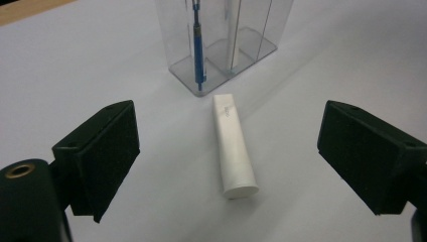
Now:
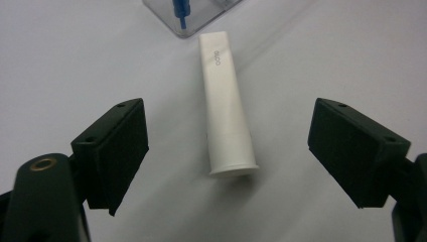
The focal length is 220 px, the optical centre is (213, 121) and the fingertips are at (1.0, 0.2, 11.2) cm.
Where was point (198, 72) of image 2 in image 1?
[211, 121]
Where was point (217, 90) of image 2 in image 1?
[228, 133]
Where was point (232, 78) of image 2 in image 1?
[238, 125]
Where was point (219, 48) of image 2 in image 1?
[227, 105]
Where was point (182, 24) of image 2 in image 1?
[199, 87]
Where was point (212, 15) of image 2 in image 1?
[220, 82]
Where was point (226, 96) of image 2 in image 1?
[234, 137]
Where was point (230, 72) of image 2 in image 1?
[236, 121]
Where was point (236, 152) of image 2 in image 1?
[243, 175]
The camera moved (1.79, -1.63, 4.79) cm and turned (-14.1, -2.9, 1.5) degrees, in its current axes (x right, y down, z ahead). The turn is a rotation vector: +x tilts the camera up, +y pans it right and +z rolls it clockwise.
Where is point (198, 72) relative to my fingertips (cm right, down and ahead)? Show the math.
Match in image 1: (211, 121)
Lens distortion: small
With the camera's turn undone = (211, 121) rotated by (14.1, 2.9, -1.5) degrees = (222, 66)
Disparity in x = 222 − 198 = 24 px
Pixels from centre = 222 − 213 = 9 px
Depth = (focal length × move right − pixels from centre × move ahead) ÷ disparity = (220 × 1.79 − 9 × 4.79) ÷ 24 = (393.8 − 43.11) ÷ 24 = 350.69 ÷ 24 = 14.6 cm
Right of the camera = (x − centre x) × depth ÷ focal length = (198 − 213) × 14.6 ÷ 220 = -1.0 cm
Down from the camera = (y − centre y) × depth ÷ focal length = (72 − 121) × 14.6 ÷ 220 = -3.3 cm
Offset = (right, down, depth) − fingertips = (-1.0, -3.3, 14.6) − (1.0, 0.2, 11.2) = (-2.0, -3.5, 3.4) cm
Would closing now pinch that exact spot? no
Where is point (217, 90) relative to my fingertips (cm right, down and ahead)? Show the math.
Match in image 1: (228, 133)
Lens distortion: small
With the camera's turn undone = (228, 133) rotated by (14.1, 2.9, -1.5) degrees = (239, 78)
Disparity in x = 239 − 217 = 22 px
Pixels from centre = 239 − 213 = 26 px
Depth = (focal length × move right − pixels from centre × move ahead) ÷ disparity = (220 × 1.79 − 26 × 4.79) ÷ 22 = (393.8 − 124.54) ÷ 22 = 269.26 ÷ 22 = 12.2 cm
Right of the camera = (x − centre x) × depth ÷ focal length = (217 − 213) × 12.2 ÷ 220 = 0.2 cm
Down from the camera = (y − centre y) × depth ÷ focal length = (90 − 121) × 12.2 ÷ 220 = -1.7 cm
Offset = (right, down, depth) − fingertips = (0.2, -1.7, 12.2) − (1.0, 0.2, 11.2) = (-0.8, -1.9, 1.0) cm
Would closing now pinch that exact spot? no
